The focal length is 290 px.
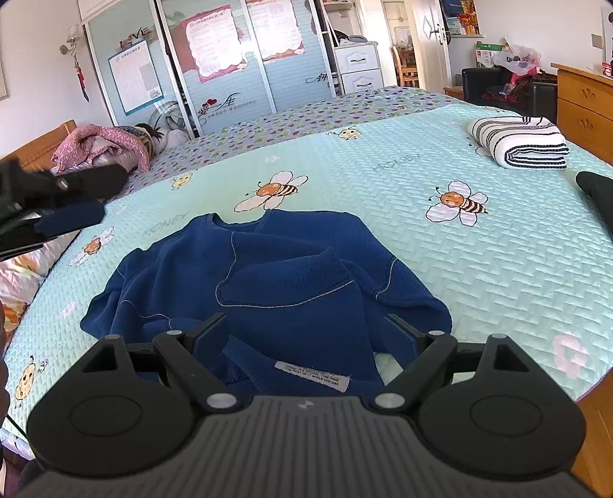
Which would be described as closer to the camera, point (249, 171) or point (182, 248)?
point (182, 248)

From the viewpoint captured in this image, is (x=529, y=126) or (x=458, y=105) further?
(x=458, y=105)

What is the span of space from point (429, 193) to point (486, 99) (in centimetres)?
157.0

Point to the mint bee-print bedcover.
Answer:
(383, 183)

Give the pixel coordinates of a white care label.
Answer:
[312,375]

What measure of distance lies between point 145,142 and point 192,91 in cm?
102.9

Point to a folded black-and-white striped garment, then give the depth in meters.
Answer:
(517, 141), 0.440 meters

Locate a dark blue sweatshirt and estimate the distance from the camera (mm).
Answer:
[287,275], 340 mm

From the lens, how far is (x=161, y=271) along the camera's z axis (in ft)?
1.417

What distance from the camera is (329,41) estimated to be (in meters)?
1.961

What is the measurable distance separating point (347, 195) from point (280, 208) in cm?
13.2

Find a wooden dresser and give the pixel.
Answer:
(582, 103)

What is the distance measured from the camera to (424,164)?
0.563 metres

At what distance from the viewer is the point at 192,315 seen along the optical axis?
13.85 inches

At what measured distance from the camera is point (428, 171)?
53.9 cm

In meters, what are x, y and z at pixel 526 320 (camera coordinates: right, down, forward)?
(0.231, 0.075, 0.230)

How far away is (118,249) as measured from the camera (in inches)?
24.18

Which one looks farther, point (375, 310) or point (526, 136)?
point (526, 136)

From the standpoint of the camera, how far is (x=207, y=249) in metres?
0.465

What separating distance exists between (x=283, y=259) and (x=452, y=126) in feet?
2.289

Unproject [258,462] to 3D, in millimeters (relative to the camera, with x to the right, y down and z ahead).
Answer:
(-9, 37, 39)

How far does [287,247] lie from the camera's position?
40.2 centimetres
